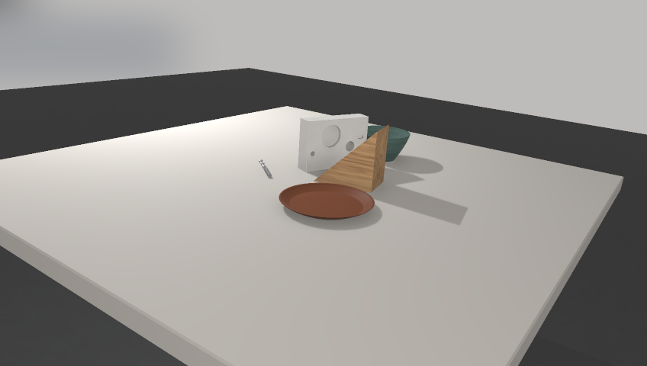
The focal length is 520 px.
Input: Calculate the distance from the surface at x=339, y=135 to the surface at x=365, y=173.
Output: 13 cm.
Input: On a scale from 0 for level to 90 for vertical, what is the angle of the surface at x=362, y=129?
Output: 90 degrees.
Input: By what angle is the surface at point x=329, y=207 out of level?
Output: 0 degrees.
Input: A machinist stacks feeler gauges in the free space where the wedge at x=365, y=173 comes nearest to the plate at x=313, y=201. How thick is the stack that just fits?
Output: 2 cm.
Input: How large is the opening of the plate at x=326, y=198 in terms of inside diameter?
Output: 14 cm.
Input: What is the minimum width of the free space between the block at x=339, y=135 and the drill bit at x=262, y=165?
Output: 6 cm.
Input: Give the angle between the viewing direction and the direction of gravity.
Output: 71 degrees.
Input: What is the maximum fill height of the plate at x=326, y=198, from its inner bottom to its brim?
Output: 1 cm.
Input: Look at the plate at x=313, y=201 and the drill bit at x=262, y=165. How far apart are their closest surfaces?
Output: 8 cm.
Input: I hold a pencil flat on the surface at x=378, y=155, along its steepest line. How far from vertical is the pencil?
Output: 0 degrees.
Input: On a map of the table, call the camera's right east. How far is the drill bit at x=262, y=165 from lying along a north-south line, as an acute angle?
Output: 18 degrees.
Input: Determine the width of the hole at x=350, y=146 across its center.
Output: 2 cm.
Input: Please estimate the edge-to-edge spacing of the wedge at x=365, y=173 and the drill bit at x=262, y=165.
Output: 7 cm.
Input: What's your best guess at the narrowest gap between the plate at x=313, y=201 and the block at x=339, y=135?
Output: 9 cm.
